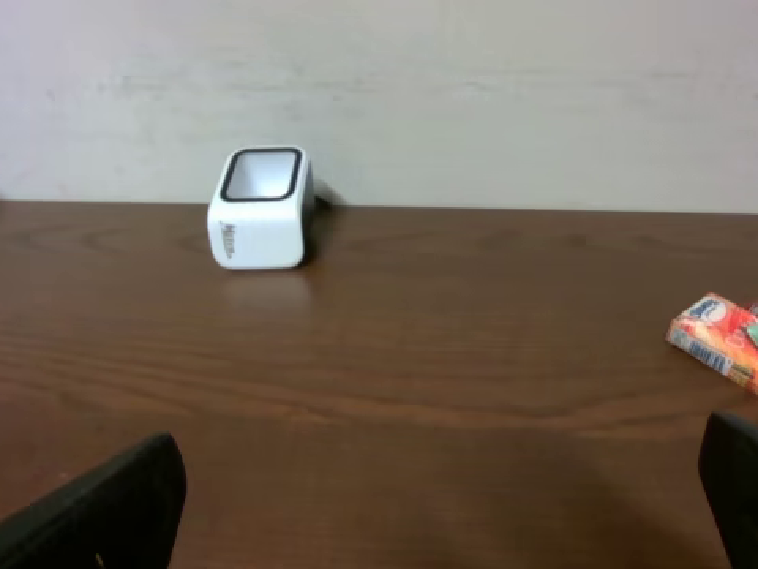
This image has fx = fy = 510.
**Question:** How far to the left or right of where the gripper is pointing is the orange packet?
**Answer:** Roughly 19.2 cm right.

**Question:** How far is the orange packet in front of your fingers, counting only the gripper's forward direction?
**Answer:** 23.9 cm in the pointing direction.

